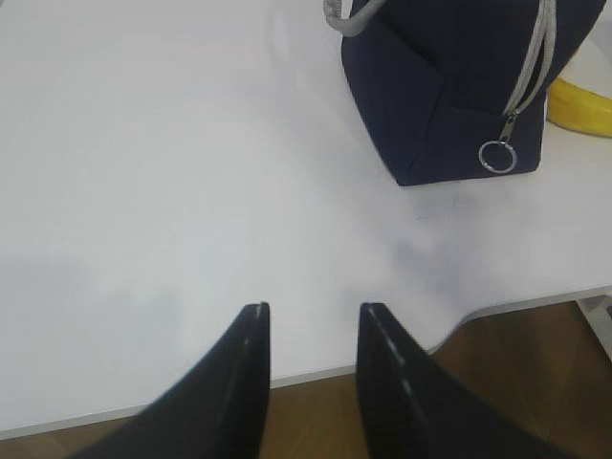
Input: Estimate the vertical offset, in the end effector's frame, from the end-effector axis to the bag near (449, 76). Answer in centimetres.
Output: 4.2 up
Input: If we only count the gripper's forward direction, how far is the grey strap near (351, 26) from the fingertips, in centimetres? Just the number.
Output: 31.9
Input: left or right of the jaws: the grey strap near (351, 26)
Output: right
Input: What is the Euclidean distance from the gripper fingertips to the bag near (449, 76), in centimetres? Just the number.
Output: 27.8
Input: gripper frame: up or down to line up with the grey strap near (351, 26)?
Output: up
